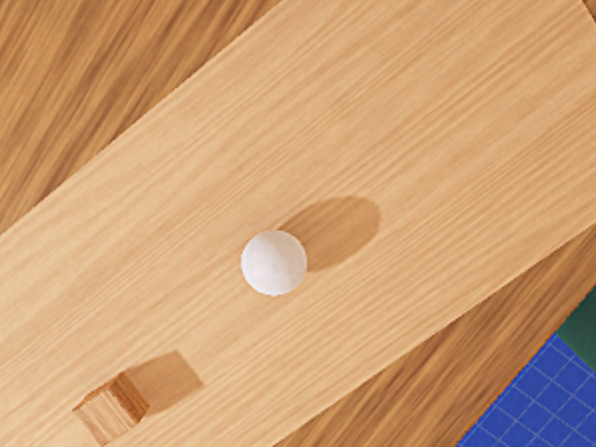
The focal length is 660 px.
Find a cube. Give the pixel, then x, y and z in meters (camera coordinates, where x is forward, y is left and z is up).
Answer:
(111, 409), at (0.413, 0.118, -0.120)

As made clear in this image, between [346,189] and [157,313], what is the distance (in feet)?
0.48

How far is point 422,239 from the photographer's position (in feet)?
1.36

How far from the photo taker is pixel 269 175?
41.6cm

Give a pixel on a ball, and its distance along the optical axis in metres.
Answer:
[273, 263], 0.383 metres

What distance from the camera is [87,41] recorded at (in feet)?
1.35

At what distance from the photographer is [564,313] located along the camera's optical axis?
1.368 ft

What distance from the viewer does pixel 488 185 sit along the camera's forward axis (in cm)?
40.8

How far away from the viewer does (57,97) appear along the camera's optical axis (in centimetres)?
41.8

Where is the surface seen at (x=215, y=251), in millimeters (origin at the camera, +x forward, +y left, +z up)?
(425, 51, -20)

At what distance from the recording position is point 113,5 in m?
0.41

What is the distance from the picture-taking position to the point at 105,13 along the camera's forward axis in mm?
409

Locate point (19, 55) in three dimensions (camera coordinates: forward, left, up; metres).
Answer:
(0.416, 0.163, 0.096)
